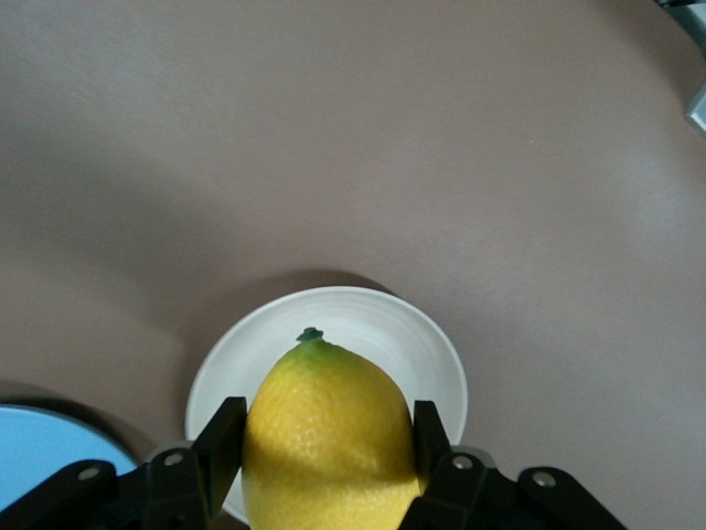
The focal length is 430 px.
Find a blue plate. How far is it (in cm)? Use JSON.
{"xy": [42, 441], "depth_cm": 28.0}
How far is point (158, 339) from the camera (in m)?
0.29
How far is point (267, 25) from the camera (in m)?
0.26
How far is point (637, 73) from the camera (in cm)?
31.1
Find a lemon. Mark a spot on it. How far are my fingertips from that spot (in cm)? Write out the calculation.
Where the fingertips would meet: pixel (329, 431), depth ≈ 16.4 cm
Lemon: pixel (329, 442), depth ≈ 12.4 cm
Forward = object depth - fingertip depth = 12.4 - 16.4 = -4.0 cm
Right of the fingertips ≈ 0.2 cm
Down from the fingertips ≈ -1.2 cm
Distance = sqrt(forward^2 + right^2 + down^2) = sqrt((-4.0)^2 + 0.2^2 + (-1.2)^2) = 4.2 cm
